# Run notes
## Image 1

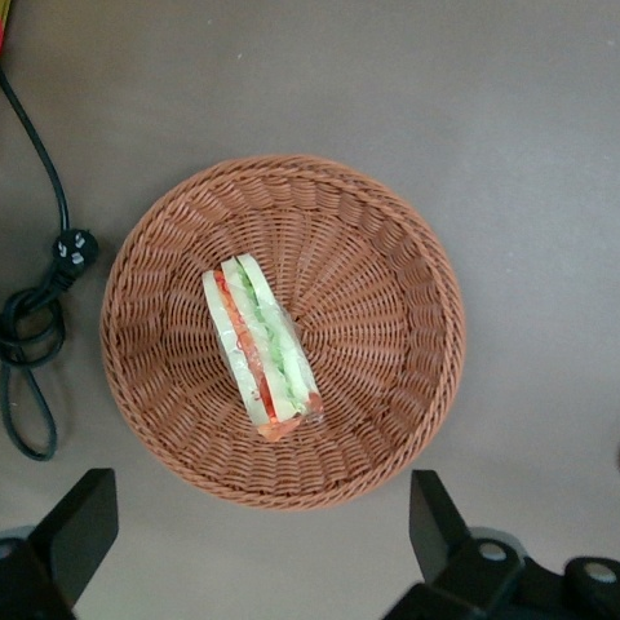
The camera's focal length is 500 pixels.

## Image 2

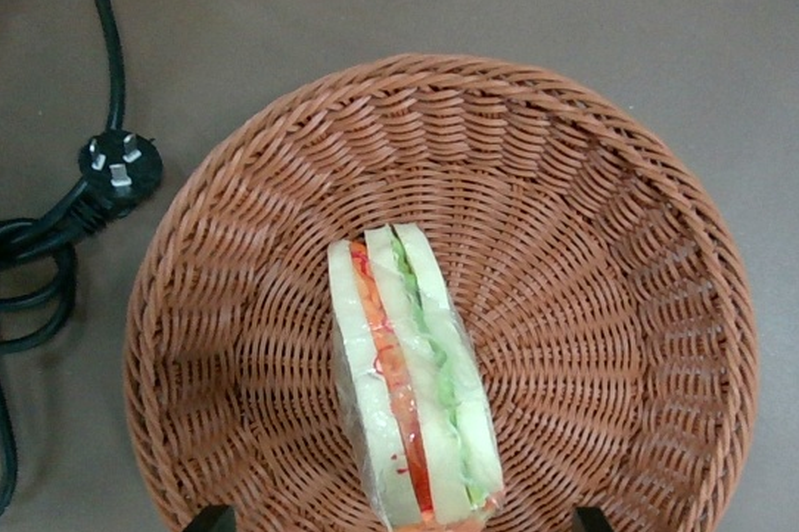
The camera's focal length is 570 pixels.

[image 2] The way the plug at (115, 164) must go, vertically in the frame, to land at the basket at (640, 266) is down.
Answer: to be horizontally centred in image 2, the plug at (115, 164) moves right.
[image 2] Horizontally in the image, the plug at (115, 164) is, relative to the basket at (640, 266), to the left.
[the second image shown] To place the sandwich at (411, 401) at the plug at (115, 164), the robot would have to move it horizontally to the left in the image.
